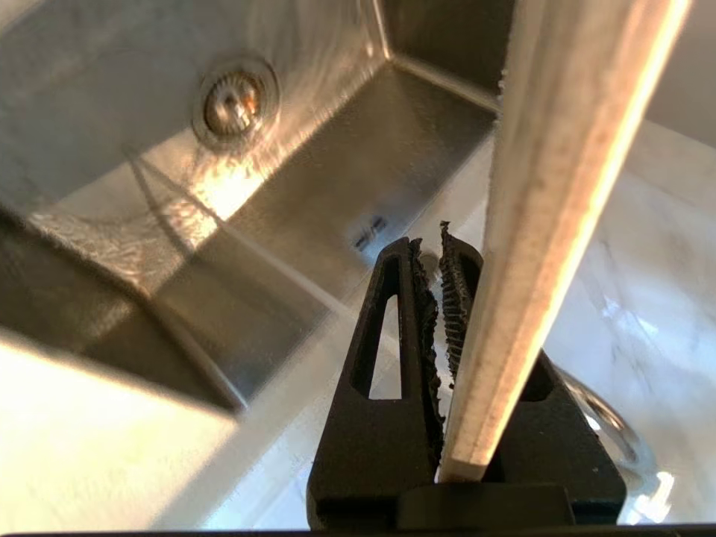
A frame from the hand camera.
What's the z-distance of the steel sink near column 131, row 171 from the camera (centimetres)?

50.2 centimetres

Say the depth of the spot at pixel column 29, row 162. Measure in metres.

0.426 metres

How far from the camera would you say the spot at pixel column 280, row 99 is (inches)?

23.4 inches

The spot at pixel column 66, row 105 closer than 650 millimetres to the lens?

yes

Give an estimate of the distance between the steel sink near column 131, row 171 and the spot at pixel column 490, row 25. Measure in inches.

16.5 inches

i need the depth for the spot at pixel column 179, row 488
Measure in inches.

18.7 inches

